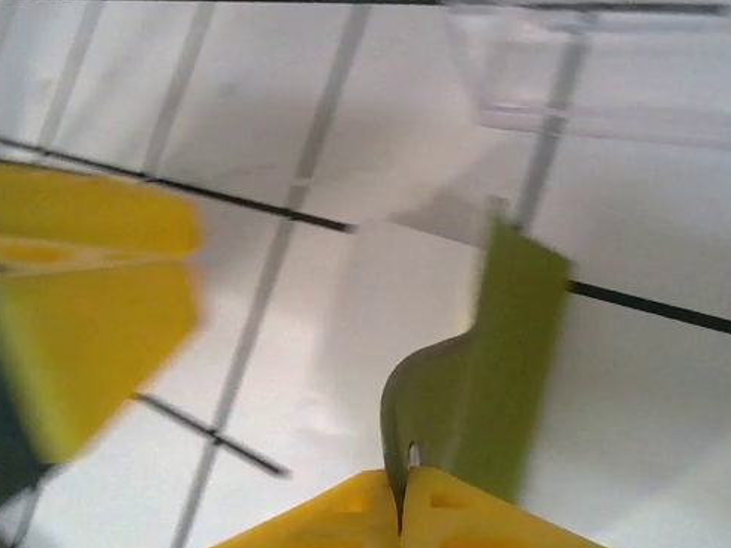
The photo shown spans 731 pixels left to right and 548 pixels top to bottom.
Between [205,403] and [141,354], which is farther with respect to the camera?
[205,403]

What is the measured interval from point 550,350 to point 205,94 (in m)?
0.212

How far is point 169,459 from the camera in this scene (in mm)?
260

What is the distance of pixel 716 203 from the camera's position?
175 millimetres

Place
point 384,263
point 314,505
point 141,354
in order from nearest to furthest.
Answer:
1. point 314,505
2. point 141,354
3. point 384,263

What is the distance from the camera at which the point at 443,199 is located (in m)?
0.221

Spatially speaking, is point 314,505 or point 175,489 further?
point 175,489

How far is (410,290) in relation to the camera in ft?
0.720

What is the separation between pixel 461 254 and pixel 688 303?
2.97 inches

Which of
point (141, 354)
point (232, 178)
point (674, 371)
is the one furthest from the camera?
point (232, 178)

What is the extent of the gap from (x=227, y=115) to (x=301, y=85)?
43 millimetres

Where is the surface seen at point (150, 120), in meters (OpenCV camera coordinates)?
(-0.113, -0.081, 0.316)

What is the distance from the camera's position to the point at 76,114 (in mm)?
352

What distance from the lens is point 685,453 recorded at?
164mm

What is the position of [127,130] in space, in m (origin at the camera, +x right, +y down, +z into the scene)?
(-0.128, -0.077, 0.324)

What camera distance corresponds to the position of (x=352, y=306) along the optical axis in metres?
0.231

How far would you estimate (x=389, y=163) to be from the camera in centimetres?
23.6

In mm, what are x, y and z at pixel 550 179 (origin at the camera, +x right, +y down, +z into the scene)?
(64, -32, 202)

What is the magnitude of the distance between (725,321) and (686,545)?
0.212ft

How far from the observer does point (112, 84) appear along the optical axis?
0.340 meters

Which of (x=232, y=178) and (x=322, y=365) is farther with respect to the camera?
(x=232, y=178)

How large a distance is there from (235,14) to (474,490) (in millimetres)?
284

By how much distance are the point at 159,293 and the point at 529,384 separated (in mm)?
115
